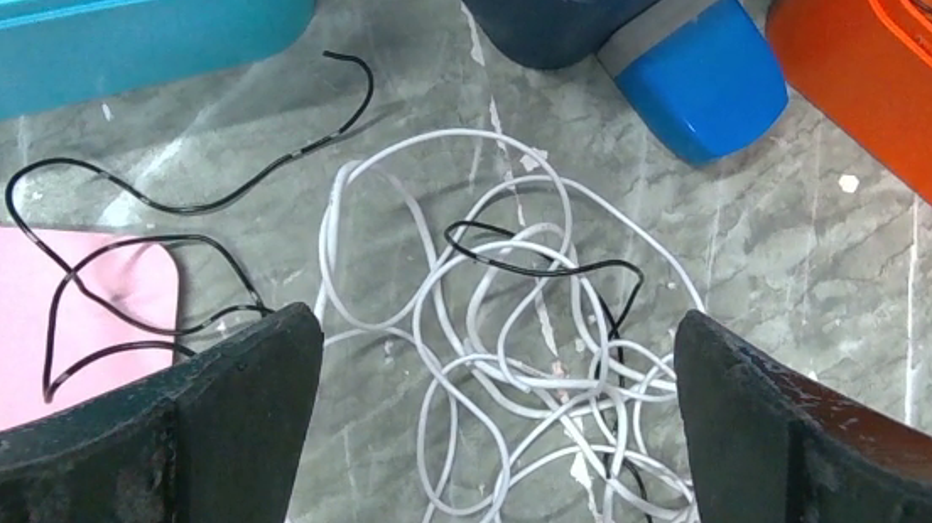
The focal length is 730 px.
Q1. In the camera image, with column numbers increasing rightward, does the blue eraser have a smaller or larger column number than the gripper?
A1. Larger.

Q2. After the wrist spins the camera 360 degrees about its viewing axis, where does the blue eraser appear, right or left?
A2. Right.

